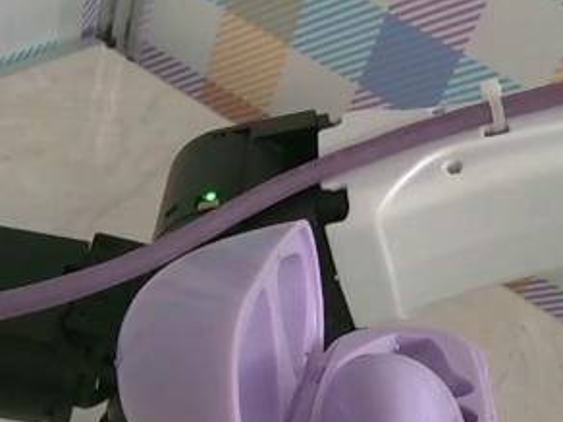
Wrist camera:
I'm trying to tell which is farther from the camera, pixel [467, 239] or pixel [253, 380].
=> Pixel [467, 239].
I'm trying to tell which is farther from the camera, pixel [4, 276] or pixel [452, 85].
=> Pixel [452, 85].
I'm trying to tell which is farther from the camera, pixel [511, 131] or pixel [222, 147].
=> Pixel [222, 147].
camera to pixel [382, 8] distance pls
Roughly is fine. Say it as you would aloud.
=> Seventy-six centimetres.
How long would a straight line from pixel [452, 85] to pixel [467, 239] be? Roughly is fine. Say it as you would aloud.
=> Fifty-five centimetres.
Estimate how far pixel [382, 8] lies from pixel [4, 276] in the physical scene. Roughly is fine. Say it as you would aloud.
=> Fifty-eight centimetres.
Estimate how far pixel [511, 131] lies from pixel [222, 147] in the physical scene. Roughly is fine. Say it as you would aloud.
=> Ten centimetres.
